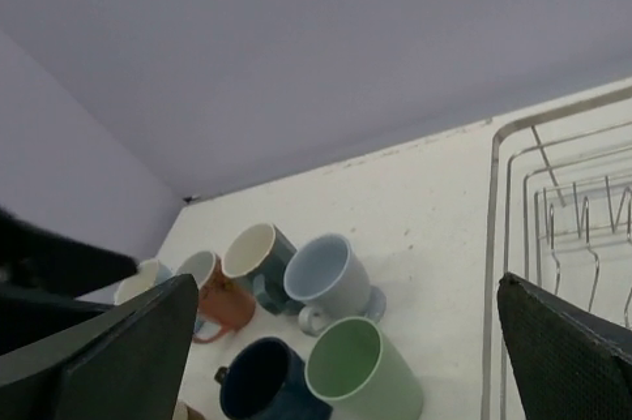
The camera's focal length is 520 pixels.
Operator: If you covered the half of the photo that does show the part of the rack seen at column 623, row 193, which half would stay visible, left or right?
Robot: left
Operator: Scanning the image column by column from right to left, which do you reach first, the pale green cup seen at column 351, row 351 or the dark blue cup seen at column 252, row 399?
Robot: the pale green cup
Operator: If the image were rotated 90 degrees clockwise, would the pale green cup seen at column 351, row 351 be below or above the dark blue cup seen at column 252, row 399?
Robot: below
